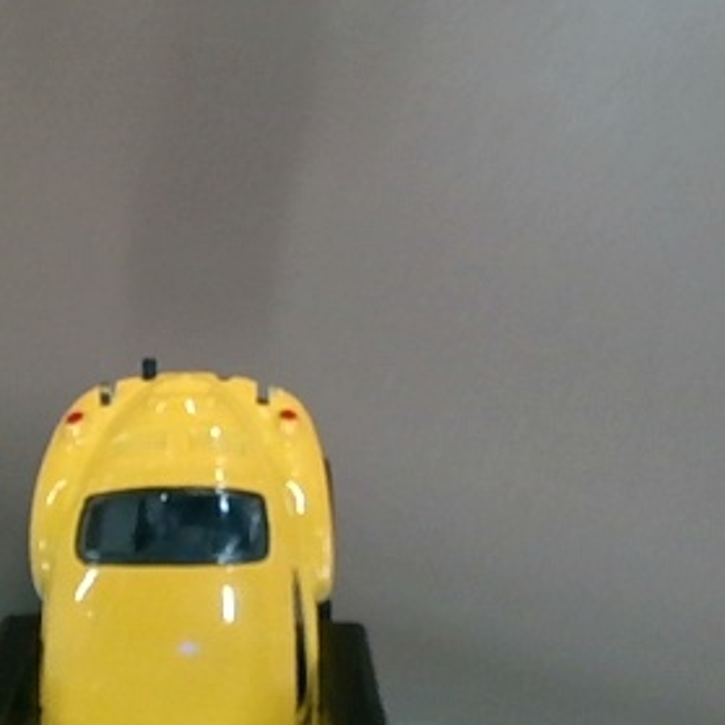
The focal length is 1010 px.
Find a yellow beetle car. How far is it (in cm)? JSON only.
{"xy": [183, 549], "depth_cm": 13.9}
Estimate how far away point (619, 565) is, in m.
0.327
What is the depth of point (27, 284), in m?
0.339
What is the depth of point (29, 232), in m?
0.338
